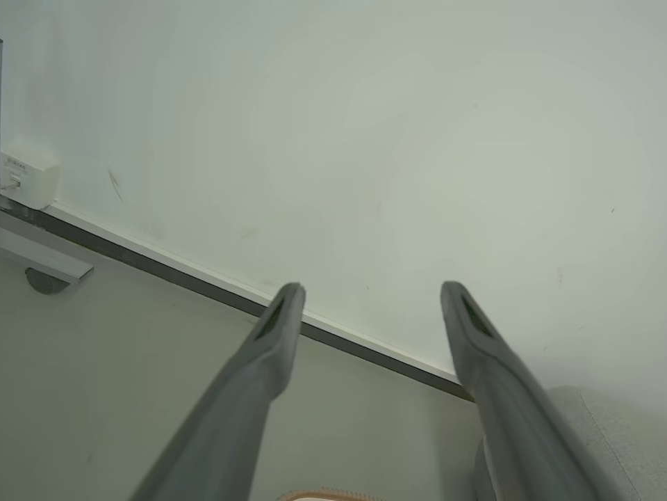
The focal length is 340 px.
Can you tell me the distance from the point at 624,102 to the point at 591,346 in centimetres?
57.4

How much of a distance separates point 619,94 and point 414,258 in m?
0.45

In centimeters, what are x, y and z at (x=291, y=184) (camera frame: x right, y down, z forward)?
(-7.6, -12.2, 64.9)

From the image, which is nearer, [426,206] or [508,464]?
[508,464]

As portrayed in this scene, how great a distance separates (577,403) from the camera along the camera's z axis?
0.53 m

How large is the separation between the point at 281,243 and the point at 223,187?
0.15m

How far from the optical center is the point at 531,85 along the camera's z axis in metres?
0.53

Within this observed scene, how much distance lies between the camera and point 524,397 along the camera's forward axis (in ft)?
0.20

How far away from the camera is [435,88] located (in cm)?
54.6

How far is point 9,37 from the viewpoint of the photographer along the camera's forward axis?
22.54 inches

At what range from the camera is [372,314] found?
778 millimetres

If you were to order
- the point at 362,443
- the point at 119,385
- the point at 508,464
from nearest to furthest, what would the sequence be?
the point at 508,464 → the point at 119,385 → the point at 362,443

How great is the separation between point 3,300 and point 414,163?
73.6 centimetres

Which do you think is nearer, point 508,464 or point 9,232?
point 508,464

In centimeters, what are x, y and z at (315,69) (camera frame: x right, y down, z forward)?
(-2.7, -28.9, 55.3)

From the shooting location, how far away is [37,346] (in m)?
0.55

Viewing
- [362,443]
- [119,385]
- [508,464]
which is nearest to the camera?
[508,464]

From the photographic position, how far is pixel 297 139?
1.995ft

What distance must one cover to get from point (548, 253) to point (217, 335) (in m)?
0.71

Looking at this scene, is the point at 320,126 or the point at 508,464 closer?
the point at 508,464

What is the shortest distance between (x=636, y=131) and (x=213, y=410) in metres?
0.77

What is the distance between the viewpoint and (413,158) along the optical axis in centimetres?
60.3

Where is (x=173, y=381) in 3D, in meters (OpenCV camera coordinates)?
(-0.279, 0.230, 0.602)
